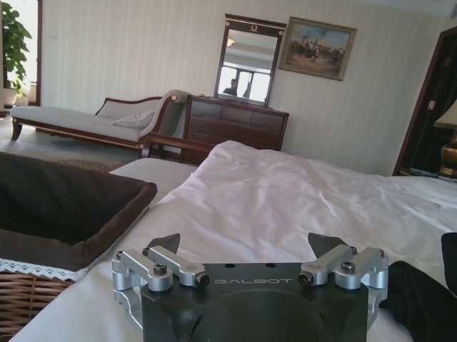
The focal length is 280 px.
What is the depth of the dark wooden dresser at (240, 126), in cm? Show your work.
Actual size ≈ 112.5 cm
Opposite edges: (186, 116), (283, 134)
Apparent size = √((283 − 186)² + (134 − 116)²) = 99 px
Distance = focal length × actual size ÷ apparent size = 280 × 112.5 ÷ 99 = 318.2 cm
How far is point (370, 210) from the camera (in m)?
0.881
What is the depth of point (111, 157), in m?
3.281
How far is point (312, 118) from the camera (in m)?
3.615
